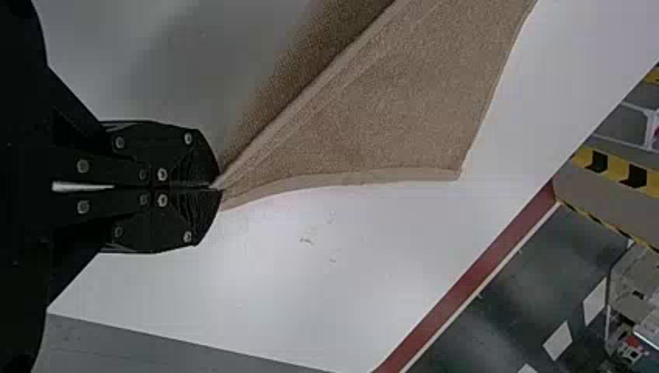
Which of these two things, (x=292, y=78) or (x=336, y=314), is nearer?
(x=292, y=78)

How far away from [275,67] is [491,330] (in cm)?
414.3

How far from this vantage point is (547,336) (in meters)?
5.26

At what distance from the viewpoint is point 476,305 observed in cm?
299.5

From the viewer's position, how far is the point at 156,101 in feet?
0.67

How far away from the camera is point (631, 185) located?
1.85 m

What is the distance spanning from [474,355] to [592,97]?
3952 mm

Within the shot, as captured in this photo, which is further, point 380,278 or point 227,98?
point 380,278

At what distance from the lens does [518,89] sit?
38.0 cm

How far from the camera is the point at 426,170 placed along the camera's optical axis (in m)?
0.35

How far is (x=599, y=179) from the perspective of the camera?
205.3cm

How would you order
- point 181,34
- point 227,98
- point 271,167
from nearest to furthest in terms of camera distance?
point 181,34 → point 227,98 → point 271,167

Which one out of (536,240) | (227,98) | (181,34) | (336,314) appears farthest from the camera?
(536,240)

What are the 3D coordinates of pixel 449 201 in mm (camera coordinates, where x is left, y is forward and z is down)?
(-143, 417, 20)

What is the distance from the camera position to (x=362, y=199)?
1.098ft

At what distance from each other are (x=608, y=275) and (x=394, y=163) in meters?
6.97

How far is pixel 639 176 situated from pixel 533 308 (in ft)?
9.22

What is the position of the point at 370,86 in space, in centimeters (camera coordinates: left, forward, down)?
(-2.9, 27.5, -8.1)

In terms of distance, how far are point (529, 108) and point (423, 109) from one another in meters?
0.18

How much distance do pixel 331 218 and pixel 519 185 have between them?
32.3cm

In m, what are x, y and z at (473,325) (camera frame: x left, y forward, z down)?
(-1.327, 3.210, 1.346)

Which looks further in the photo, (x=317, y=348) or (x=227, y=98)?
(x=317, y=348)

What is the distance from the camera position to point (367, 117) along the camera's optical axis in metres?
0.28
